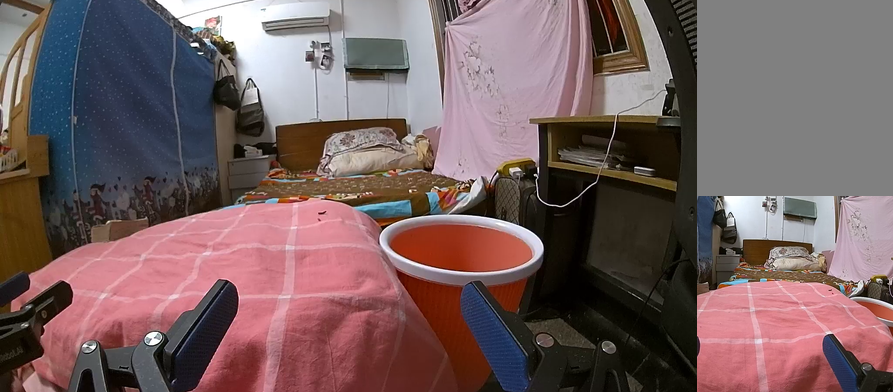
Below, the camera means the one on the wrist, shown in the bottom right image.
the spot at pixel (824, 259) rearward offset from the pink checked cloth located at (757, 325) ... 2.30 m
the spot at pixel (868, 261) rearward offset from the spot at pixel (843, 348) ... 1.42 m
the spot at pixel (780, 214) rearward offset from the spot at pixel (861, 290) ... 1.59 m
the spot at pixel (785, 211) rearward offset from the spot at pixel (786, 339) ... 2.42 m
